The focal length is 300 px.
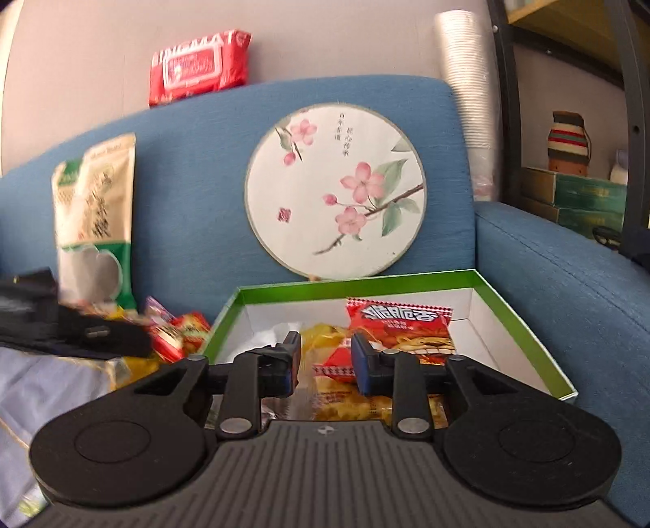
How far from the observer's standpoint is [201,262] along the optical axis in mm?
360

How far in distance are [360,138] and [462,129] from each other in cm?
15.6

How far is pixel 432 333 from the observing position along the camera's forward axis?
19.9cm

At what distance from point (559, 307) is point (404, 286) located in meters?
0.174

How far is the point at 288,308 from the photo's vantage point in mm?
346

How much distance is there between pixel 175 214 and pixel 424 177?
1.013 ft

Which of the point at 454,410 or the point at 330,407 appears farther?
the point at 330,407

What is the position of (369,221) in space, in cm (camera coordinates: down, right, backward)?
(-4.9, 4.5, -32.8)

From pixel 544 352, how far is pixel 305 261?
0.260 metres

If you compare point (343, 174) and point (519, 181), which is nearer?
point (343, 174)

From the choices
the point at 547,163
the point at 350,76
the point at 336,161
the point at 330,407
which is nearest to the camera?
the point at 330,407

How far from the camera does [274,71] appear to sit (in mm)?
394

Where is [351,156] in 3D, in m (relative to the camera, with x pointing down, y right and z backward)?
(-0.118, 0.025, -0.313)

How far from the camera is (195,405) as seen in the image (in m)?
0.068

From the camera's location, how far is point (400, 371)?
0.273 feet

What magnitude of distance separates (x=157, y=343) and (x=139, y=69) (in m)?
0.475

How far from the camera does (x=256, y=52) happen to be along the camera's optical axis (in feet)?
1.254

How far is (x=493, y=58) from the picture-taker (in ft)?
1.069

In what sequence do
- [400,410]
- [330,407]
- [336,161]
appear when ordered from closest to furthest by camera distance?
[400,410]
[330,407]
[336,161]

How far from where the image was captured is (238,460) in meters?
0.046

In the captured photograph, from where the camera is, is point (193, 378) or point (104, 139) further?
point (104, 139)

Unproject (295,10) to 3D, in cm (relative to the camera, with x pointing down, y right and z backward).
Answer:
(-41.1, -5.2, -35.8)

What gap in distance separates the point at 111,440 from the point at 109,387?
1.037 feet
